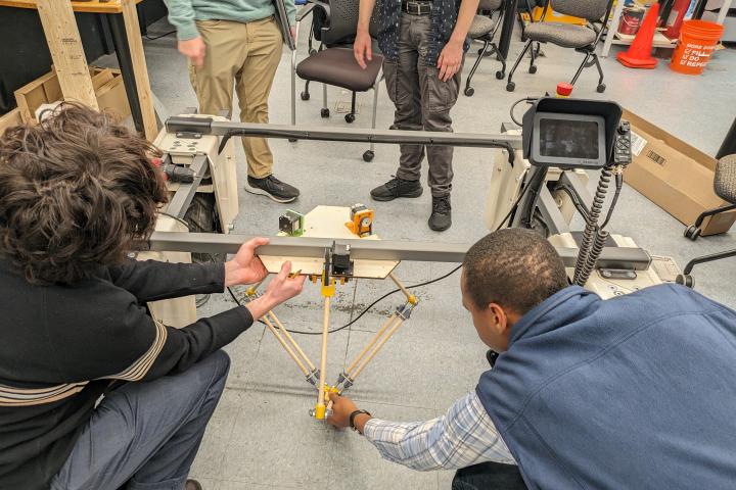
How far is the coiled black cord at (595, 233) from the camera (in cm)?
122.8
